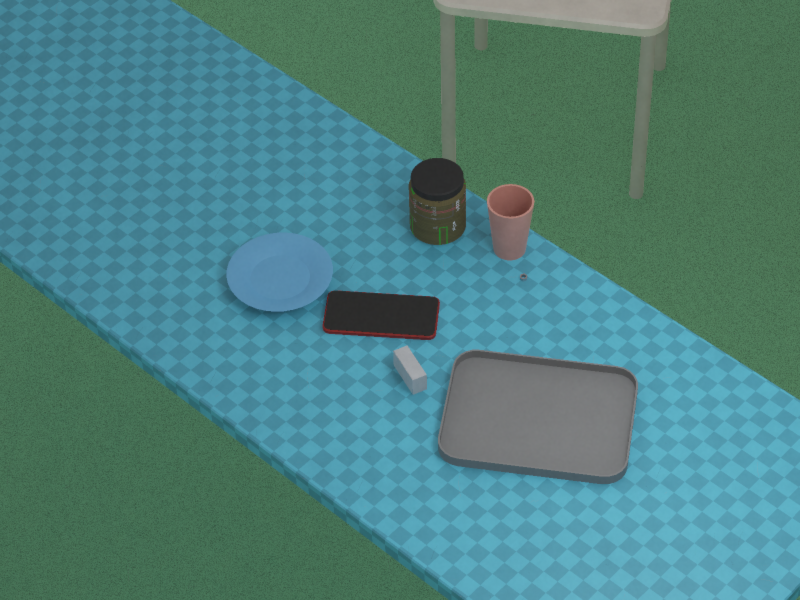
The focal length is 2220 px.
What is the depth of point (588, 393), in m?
2.951
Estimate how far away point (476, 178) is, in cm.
448.0
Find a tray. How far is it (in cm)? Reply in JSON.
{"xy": [538, 416], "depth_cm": 292.8}
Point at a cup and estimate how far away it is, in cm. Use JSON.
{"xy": [510, 219], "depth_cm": 304.0}
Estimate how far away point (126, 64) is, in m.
3.403
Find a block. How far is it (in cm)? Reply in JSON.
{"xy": [410, 370], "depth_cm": 294.7}
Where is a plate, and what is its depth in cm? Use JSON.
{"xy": [279, 272], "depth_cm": 310.6}
